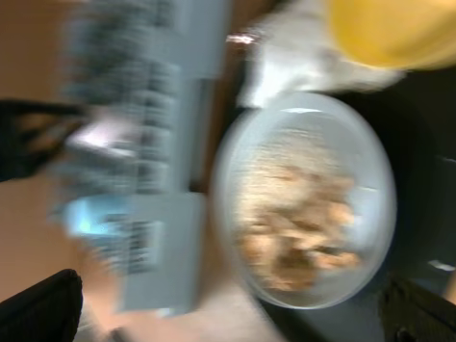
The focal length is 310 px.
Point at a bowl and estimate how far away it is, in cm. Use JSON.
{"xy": [304, 111], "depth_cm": 28.3}
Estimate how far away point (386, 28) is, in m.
0.234
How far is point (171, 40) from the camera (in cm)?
37.3
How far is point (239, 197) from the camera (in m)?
0.348
